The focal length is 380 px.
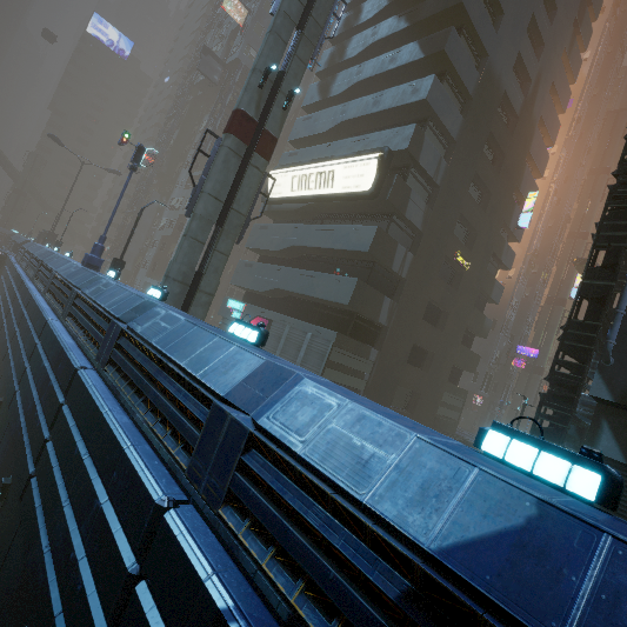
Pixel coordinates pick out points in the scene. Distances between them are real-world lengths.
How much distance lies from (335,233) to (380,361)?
7944mm

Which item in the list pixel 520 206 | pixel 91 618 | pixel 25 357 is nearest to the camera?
pixel 91 618

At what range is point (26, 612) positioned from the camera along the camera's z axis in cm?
716

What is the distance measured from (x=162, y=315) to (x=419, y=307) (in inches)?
717

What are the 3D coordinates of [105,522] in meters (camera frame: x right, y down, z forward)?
(-3.26, 3.27, 5.75)

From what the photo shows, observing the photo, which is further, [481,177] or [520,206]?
[520,206]

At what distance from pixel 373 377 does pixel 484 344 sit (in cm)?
2480

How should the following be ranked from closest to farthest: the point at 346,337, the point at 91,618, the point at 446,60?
1. the point at 91,618
2. the point at 346,337
3. the point at 446,60

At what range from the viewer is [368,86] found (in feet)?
83.5

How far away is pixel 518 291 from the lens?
4286 centimetres

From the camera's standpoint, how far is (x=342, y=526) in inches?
144

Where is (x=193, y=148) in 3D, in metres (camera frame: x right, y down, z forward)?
(-17.02, -23.23, 51.84)

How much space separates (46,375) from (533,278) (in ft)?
164

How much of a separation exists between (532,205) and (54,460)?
3384 centimetres

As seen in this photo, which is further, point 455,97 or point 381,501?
point 455,97

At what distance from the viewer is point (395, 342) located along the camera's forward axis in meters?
23.1

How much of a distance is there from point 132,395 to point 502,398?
4721cm

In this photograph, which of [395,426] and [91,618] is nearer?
[395,426]

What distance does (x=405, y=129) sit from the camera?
68.3 ft

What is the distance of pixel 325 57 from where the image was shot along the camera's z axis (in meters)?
29.3

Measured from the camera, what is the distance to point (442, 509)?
336 cm

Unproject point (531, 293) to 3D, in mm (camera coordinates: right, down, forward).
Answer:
(25725, -2412, 46302)

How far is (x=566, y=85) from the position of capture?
32196 mm
